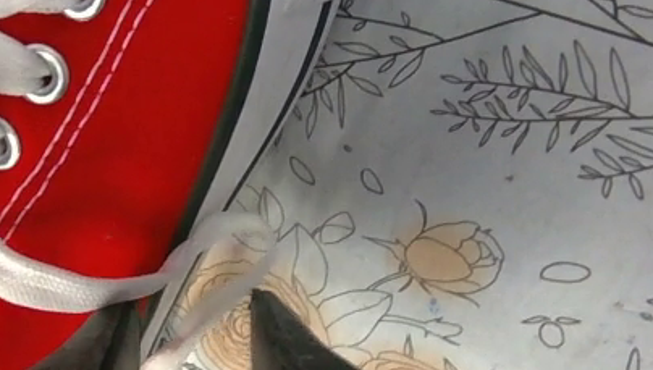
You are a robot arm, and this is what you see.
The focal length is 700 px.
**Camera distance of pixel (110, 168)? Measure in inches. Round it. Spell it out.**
Five inches

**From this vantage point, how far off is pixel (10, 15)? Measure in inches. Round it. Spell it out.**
Four inches

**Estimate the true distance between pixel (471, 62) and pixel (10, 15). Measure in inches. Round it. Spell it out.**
Three inches

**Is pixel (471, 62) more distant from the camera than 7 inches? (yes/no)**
No

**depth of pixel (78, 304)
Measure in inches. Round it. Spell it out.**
Five inches

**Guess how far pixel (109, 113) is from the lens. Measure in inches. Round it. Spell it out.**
Five inches

